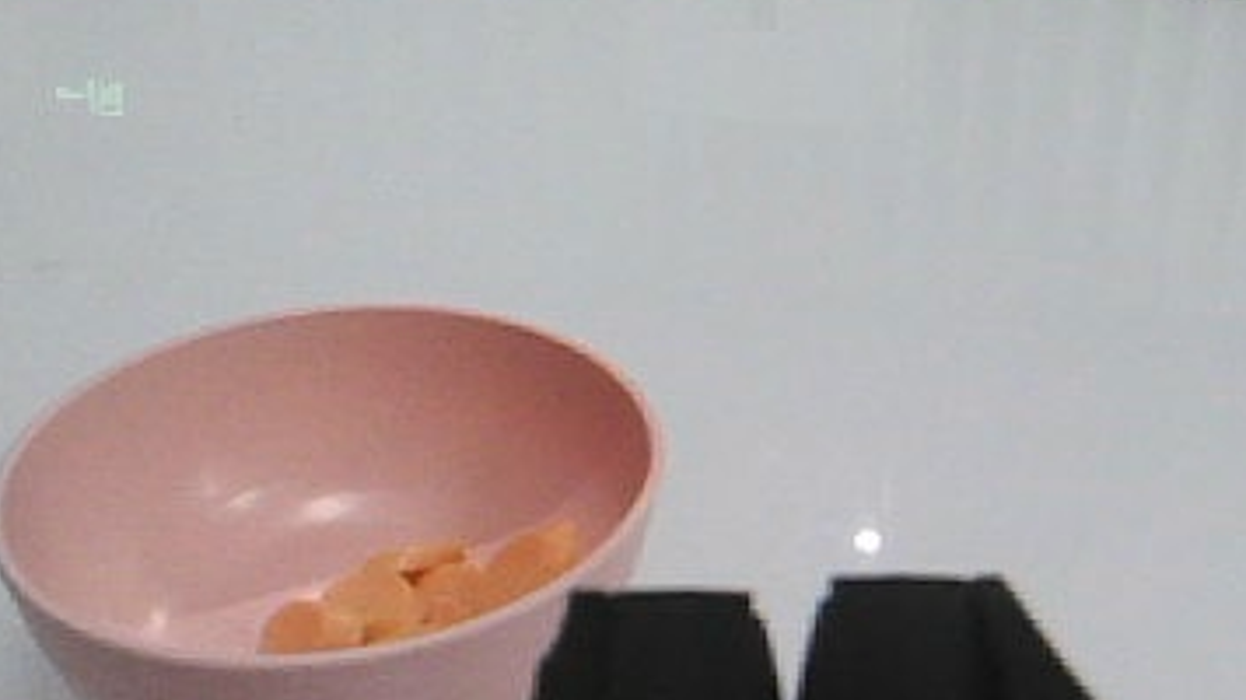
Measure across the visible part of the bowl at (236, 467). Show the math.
Physical size ≈ 13.0 cm
Edge pixels: (42, 648), (653, 422)
Size in pixels = √((653 − 42)² + (648 − 422)²) = 651 px
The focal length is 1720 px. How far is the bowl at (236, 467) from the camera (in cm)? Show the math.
Depth = focal length × physical size / size in pixels = 1720 × 13.0 / 651 = 34.3 cm
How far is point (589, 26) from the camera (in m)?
0.798
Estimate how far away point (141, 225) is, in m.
0.588
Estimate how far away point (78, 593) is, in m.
0.344
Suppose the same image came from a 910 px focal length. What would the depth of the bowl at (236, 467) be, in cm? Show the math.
Depth = focal length × physical size / size in pixels = 910 × 13.0 / 651 = 18.2 cm
